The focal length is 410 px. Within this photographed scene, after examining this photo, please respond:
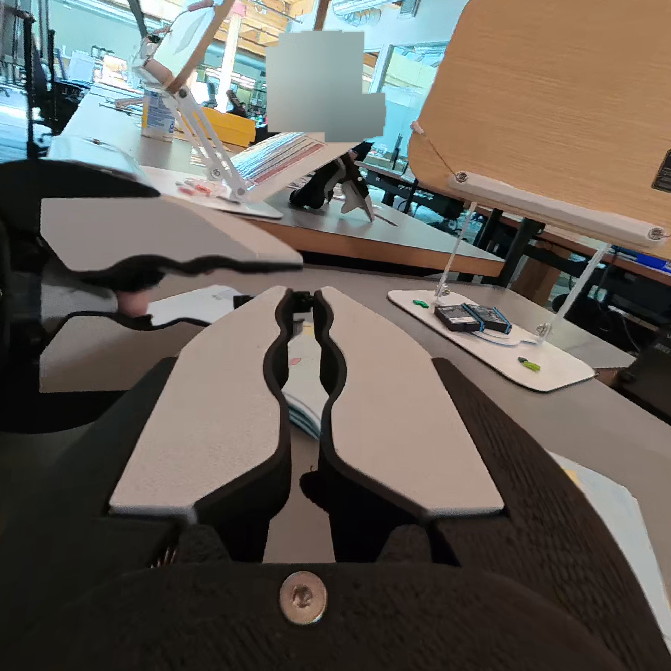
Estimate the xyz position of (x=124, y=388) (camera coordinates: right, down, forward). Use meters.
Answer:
(-0.074, 0.018, 0.135)

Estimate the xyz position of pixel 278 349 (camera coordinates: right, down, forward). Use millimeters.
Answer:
(-15, 3, 98)

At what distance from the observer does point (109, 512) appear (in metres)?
0.062

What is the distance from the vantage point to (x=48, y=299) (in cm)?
14.6

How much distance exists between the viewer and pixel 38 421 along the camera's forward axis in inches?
5.20

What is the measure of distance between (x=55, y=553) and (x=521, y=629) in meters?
0.062

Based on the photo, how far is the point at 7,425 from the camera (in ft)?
0.429

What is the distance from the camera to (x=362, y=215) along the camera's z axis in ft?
2.657

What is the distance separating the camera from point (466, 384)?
0.091 metres

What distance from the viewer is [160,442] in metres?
0.073

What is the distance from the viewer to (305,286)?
0.491 metres

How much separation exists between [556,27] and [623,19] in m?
0.059

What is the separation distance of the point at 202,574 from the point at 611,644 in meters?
0.051

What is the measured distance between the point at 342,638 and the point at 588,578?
36 millimetres

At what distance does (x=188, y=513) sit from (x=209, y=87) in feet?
18.241

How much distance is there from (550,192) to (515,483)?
0.458 meters

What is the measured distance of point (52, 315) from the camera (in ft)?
0.483

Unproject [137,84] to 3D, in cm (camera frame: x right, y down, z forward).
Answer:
(-233.8, -294.6, 444.3)
